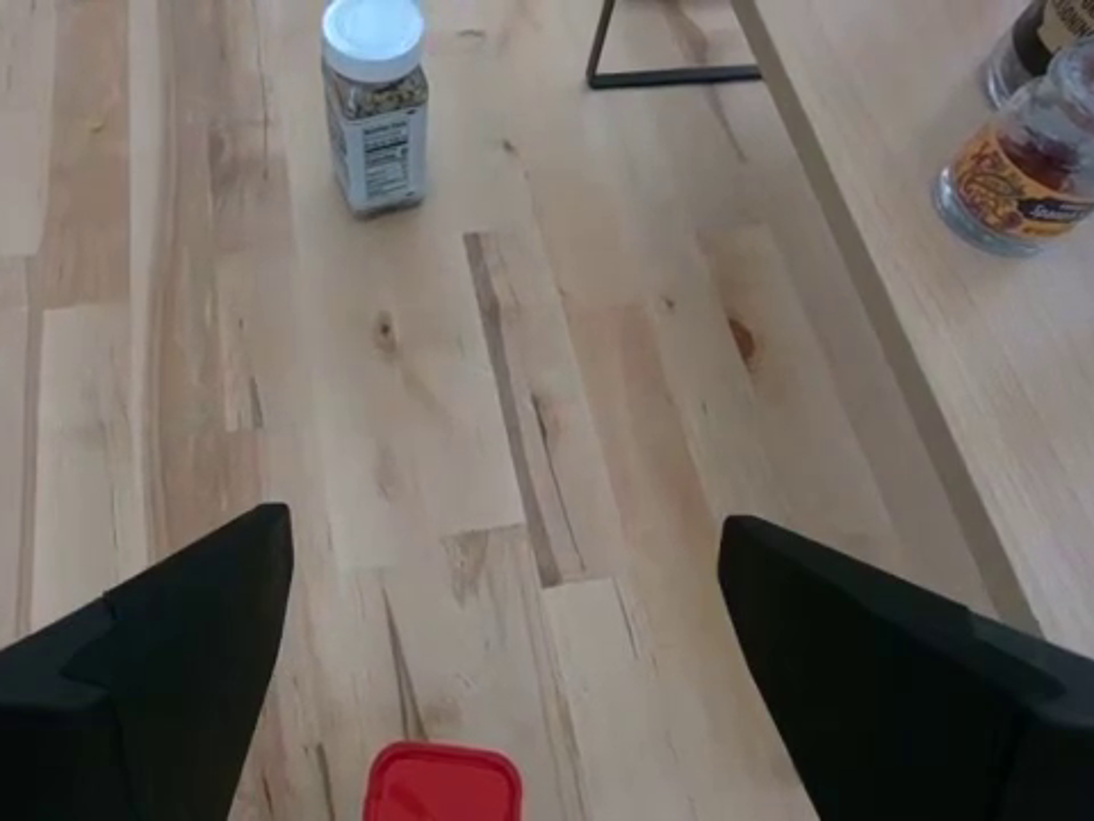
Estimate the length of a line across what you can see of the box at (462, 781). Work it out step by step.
True size ~ 4.7 cm
Endpoints: (368, 781), (520, 781)
Apparent size = 520 - 368 = 152 px
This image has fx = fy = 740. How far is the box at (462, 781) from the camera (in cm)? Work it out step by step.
Depth = focal length * true size / apparent size = 740 * 4.7 / 152 = 22.9 cm
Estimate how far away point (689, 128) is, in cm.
44.9
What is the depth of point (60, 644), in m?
0.065
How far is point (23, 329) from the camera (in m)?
0.372
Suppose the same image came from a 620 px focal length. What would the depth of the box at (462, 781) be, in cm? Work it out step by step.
Depth = focal length * true size / apparent size = 620 * 4.7 / 152 = 19.2 cm
